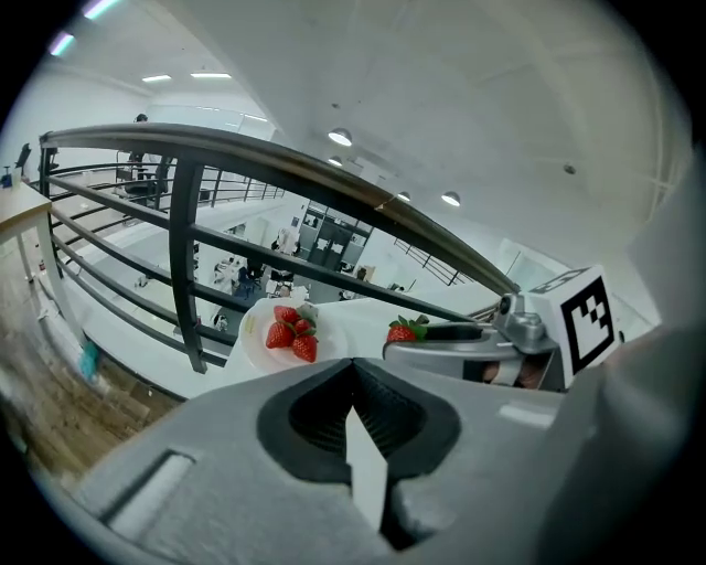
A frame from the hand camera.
(1) i need the depth for point 253,291
Solution: ~16.0 feet
(2) i need the depth for point 482,181
Solution: ~10.6 feet
(3) i need the depth for point 365,233
Solution: ~25.5 feet
